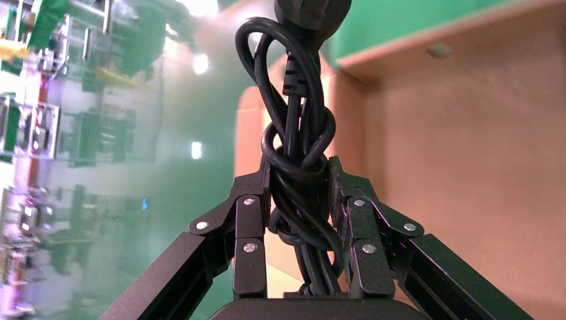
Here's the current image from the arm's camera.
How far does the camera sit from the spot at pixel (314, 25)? about 13.0 cm
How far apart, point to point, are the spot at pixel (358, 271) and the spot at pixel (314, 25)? about 10.5 cm
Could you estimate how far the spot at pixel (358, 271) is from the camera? about 8.8 cm
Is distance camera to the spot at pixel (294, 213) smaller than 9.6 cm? no
